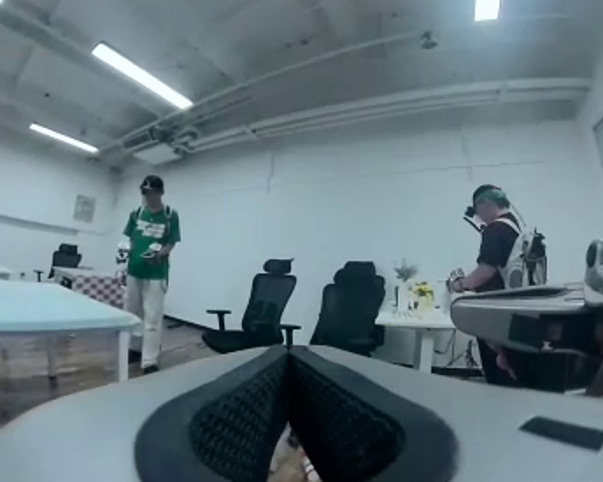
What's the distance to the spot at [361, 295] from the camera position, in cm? It's 210.4 centimeters away.
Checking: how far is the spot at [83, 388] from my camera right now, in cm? Roughly 149.7 centimeters from the viewpoint.
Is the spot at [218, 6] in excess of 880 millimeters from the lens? yes
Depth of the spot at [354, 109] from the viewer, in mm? Roughly 2551 millimeters.
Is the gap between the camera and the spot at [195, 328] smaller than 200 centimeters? no
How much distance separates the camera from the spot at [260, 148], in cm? Roughly 368.2 centimeters.
